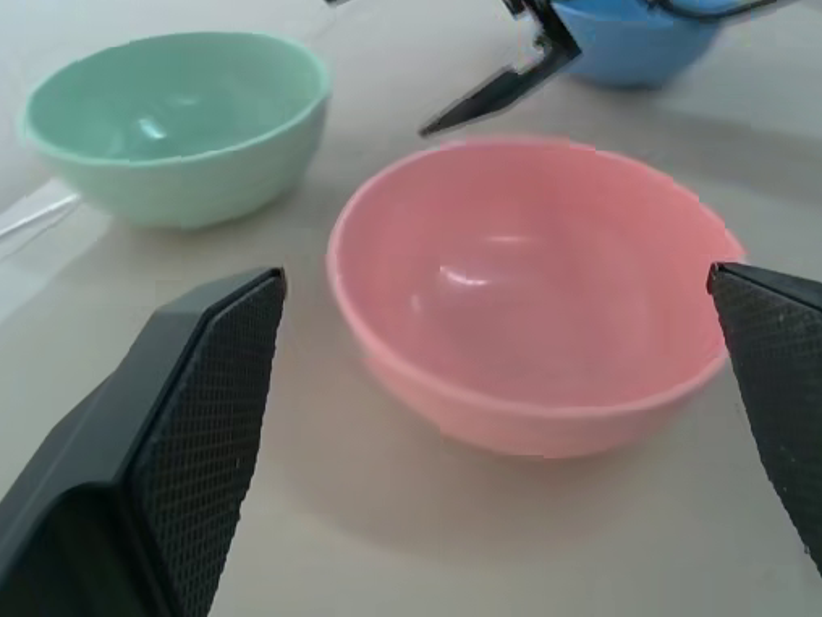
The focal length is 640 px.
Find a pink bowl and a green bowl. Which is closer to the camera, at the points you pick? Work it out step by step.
Pink bowl: pixel (531, 310), depth ≈ 26.7 cm
Green bowl: pixel (173, 123), depth ≈ 34.8 cm
Comparison: 26.7 < 34.8
Closer to the camera: pink bowl
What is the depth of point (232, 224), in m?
0.314
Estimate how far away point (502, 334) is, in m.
0.257
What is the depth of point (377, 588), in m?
0.184
